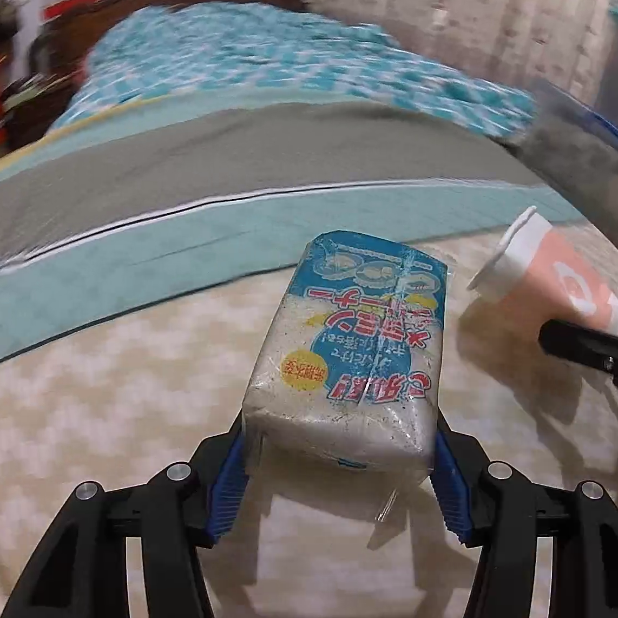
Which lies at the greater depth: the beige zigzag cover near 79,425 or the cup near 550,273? Of the pair the beige zigzag cover near 79,425 and the cup near 550,273, the one farther out is the cup.
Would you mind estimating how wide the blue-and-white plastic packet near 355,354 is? In reality, the blue-and-white plastic packet near 355,354 is 2.4 inches wide.
